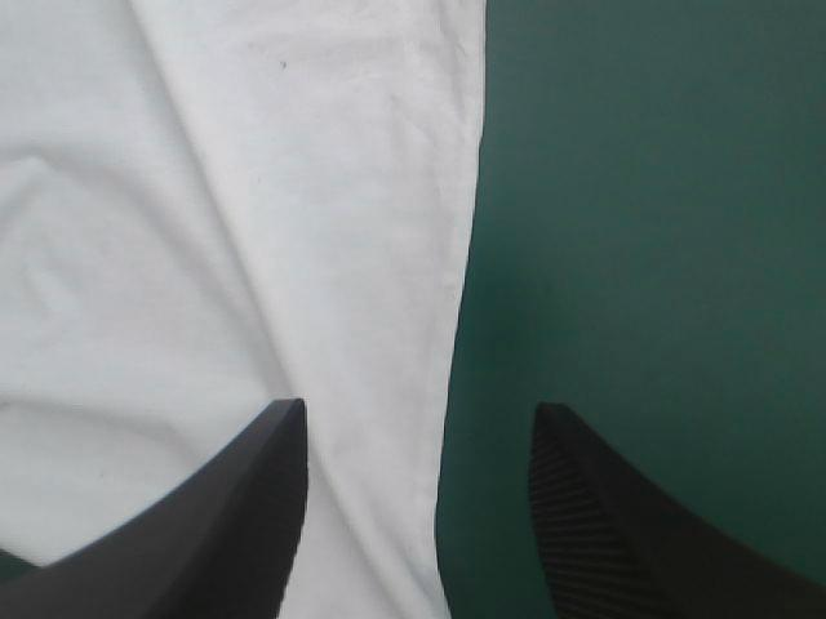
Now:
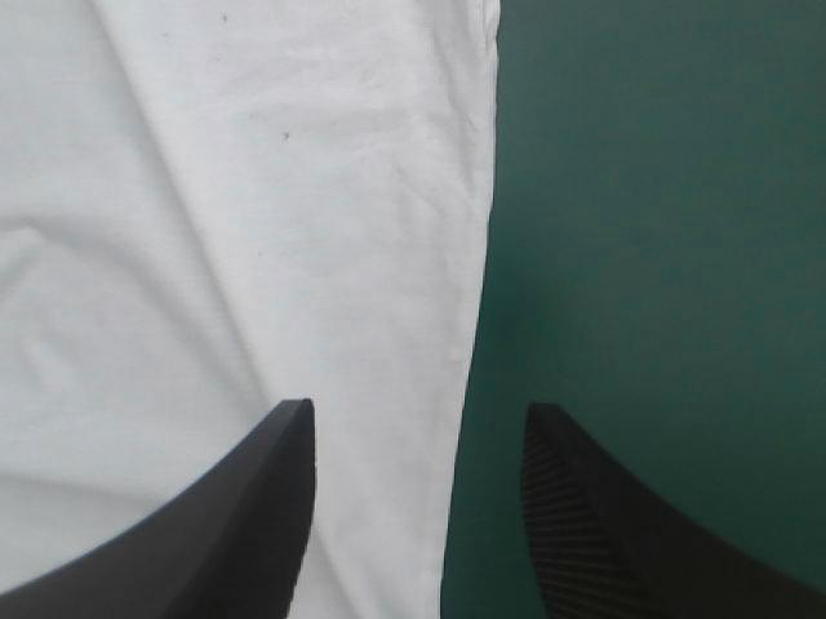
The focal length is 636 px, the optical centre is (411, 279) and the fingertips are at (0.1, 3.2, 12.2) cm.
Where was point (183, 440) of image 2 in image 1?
[184, 366]
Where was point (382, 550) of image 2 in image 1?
[379, 471]
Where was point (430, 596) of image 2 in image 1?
[425, 519]
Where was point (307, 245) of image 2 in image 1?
[305, 172]
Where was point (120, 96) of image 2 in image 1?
[125, 25]
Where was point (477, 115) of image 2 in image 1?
[468, 41]
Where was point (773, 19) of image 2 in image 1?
out of view
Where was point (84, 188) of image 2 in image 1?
[88, 118]
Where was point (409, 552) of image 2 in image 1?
[405, 475]
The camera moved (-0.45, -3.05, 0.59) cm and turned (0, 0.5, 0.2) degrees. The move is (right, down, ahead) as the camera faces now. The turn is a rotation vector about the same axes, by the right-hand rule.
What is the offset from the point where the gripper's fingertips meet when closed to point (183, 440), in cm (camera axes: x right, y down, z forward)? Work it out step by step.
In image 1: (184, 366)
Lens distortion: small
Without the rotation = (184, 366) rotated by (0, -0.5, -0.2) degrees = (178, 367)
Shift in y = 367 - 440 = -73 px
Pixels from centre = 367 - 279 = 88 px
Depth = (focal length * move down - pixels from centre * move ahead) / shift = (636 * (-3.05) - 88 * 0.59) / (-73) = (-1939.8 - 51.92) / (-73) = -1991.72 / (-73) = 27.3 cm
Right of the camera = (x - centre x) * depth / focal length = (183 - 411) * 27.3 / 636 = -9.8 cm
Down from the camera = (y - centre y) * depth / focal length = (440 - 279) * 27.3 / 636 = 6.9 cm
From the fingertips = (right, down, depth) - fingertips = (-9.8, 6.9, 27.3) - (0.1, 3.2, 12.2) = (-9.9, 3.7, 15.1) cm
Is that point where the fingertips would close? no
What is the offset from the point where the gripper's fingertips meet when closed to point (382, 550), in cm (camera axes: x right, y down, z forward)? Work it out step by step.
In image 1: (379, 471)
Lens distortion: small
Without the rotation = (379, 471) rotated by (0, -0.5, -0.2) degrees = (374, 471)
Shift in y = 471 - 550 = -79 px
Pixels from centre = 471 - 279 = 192 px
Depth = (focal length * move down - pixels from centre * move ahead) / shift = (636 * (-3.05) - 192 * 0.59) / (-79) = (-1939.8 - 113.28) / (-79) = -2053.08 / (-79) = 26.0 cm
Right of the camera = (x - centre x) * depth / focal length = (382 - 411) * 26.0 / 636 = -1.2 cm
Down from the camera = (y - centre y) * depth / focal length = (550 - 279) * 26.0 / 636 = 11.1 cm
From the fingertips = (right, down, depth) - fingertips = (-1.2, 11.1, 26.0) - (0.1, 3.2, 12.2) = (-1.3, 7.9, 13.8) cm
Is that point where the fingertips would close? no
